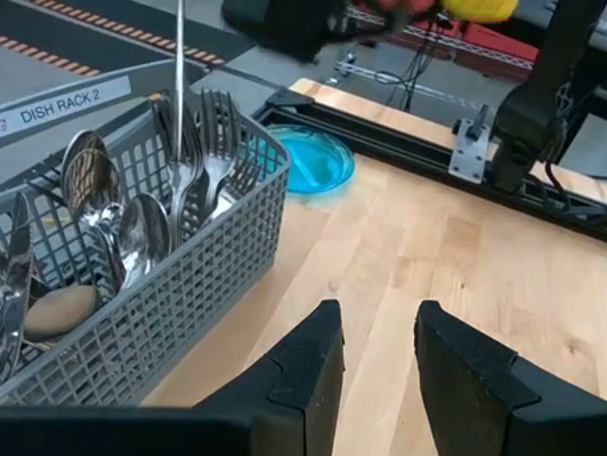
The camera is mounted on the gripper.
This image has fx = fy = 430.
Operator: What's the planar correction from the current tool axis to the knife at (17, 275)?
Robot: Left by 18.7cm, then down by 3.9cm.
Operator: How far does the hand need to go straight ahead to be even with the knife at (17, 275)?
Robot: 11.4cm.
